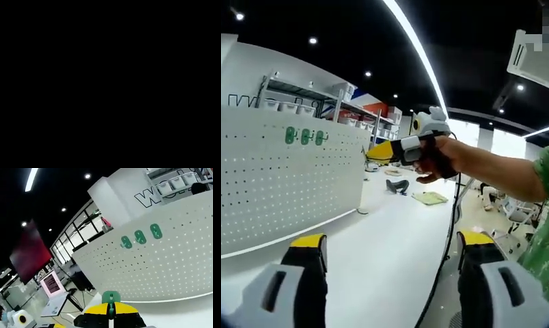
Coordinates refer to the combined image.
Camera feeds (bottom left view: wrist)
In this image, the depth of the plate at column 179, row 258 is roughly 0.2 m.
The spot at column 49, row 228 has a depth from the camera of 4.3 m.
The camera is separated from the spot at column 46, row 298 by 3.2 m.
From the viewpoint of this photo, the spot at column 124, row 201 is 2.5 m away.
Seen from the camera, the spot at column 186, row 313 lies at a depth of 0.2 m.
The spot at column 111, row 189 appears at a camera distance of 2.3 m.
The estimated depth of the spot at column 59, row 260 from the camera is 5.9 m.
